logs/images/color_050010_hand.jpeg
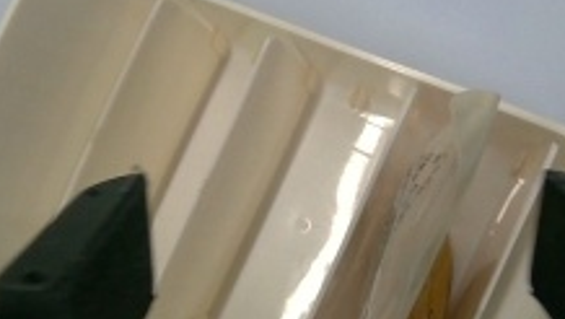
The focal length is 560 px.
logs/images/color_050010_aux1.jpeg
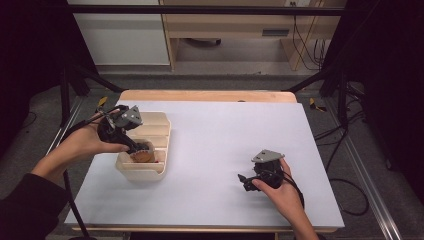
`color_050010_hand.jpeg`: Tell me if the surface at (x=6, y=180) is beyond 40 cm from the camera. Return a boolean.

false

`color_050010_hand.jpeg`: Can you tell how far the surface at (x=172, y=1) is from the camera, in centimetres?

24.3 cm

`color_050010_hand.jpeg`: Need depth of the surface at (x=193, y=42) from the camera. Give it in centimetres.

25.2 cm

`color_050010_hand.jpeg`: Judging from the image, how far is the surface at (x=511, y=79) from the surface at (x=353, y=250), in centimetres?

10.3 cm

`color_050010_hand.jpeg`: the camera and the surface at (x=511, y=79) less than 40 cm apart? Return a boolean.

true

